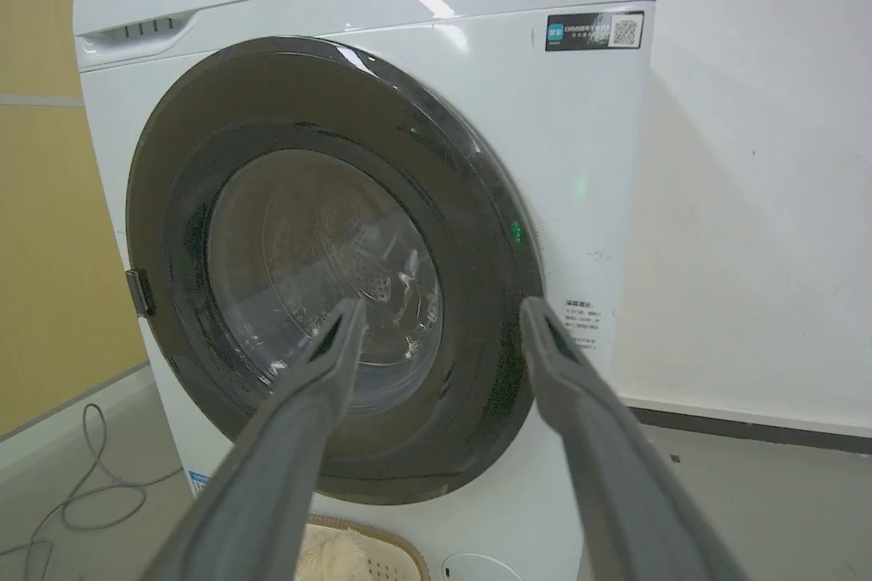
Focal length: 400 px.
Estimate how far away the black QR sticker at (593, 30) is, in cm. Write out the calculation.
Real span ≈ 6.6 cm
Edges: (547, 32), (641, 29)
Span in the image = √((641 − 547)² + (32 − 29)²) = 94 px
Distance from the camera = focal length × real span ÷ span in the image = 400 × 6.6 ÷ 94 = 28.1 cm
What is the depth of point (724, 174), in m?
0.694
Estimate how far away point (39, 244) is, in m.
0.847
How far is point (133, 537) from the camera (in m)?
0.683
